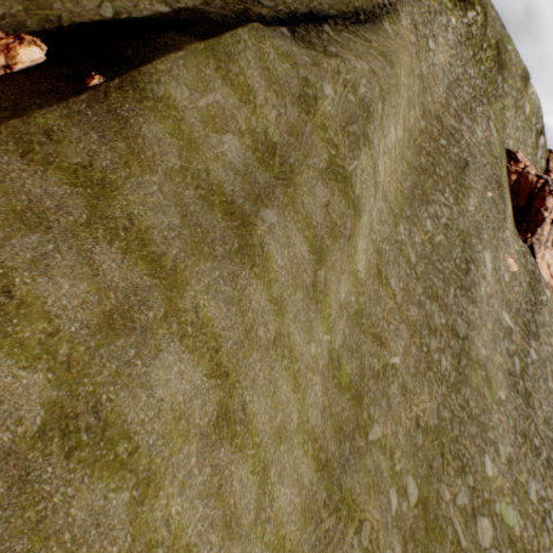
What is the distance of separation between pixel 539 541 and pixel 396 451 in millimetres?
12399

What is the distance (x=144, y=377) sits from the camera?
965 centimetres

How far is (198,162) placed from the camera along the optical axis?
12406 mm

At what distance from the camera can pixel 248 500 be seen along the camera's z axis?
11.8 metres

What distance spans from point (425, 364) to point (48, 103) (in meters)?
21.1

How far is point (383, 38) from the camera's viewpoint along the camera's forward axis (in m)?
24.6

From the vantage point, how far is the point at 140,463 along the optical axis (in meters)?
9.27

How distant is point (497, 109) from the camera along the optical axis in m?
43.9

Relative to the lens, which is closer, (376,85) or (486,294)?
(376,85)

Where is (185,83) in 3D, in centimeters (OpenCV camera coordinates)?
(-304, -651, 1258)

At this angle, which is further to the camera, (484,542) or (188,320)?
(484,542)

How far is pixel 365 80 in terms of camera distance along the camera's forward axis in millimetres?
19286

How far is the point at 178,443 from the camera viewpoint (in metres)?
10.1

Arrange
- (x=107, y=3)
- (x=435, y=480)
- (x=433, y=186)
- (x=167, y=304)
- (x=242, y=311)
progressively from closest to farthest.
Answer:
(x=167, y=304)
(x=242, y=311)
(x=107, y=3)
(x=435, y=480)
(x=433, y=186)

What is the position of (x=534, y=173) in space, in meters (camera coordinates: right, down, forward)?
(28.87, -11.62, 40.91)

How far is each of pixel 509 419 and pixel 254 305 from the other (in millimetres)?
22516

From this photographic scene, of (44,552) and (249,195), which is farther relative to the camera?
(249,195)

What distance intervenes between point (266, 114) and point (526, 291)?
31942 mm

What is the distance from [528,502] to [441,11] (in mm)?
45406

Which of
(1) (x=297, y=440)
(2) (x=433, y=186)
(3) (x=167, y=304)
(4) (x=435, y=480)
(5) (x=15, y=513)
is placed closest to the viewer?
(5) (x=15, y=513)

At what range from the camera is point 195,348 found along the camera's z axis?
10845mm

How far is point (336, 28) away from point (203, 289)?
19.1m

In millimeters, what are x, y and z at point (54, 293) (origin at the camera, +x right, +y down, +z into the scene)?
(-4741, 305, 8716)
